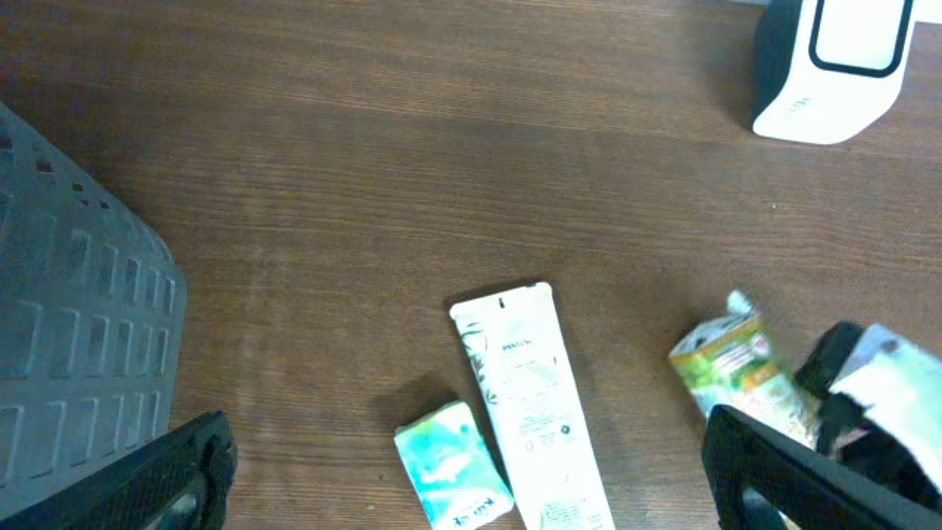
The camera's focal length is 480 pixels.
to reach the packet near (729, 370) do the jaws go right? yes
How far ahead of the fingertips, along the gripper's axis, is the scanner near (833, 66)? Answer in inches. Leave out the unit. 12.5
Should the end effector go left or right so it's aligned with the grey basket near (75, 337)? left
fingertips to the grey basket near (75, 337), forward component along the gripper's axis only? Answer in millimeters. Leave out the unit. 96
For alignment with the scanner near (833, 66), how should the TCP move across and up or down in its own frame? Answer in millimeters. right by 272, up by 50
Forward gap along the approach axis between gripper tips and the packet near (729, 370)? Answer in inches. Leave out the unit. 7.1
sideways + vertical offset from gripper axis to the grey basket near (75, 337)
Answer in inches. left by 6.6, down by 1.7
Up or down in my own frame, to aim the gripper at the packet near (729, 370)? down
